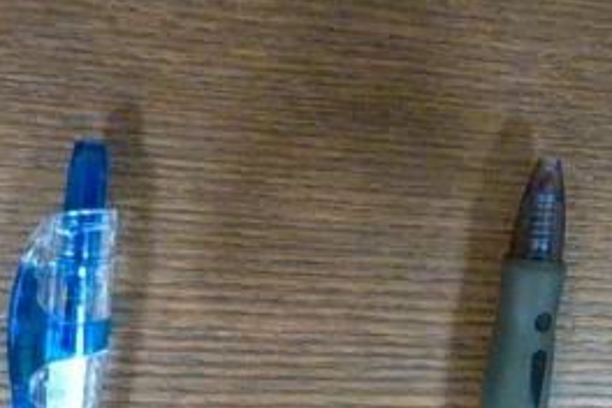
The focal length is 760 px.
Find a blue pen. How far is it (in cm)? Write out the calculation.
Position in the image: (61, 286)
Opposite edges: (13, 392), (98, 397)
Apparent size = √((98 - 13)² + (397 - 392)²) = 85 px
Actual size ≈ 1.4 cm
Depth = focal length · actual size / apparent size = 760 · 1.4 / 85 = 12.5 cm
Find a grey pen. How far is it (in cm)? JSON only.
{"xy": [520, 360], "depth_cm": 12.6}
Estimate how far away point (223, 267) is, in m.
0.128
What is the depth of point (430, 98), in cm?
12.7
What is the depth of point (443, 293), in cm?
13.3
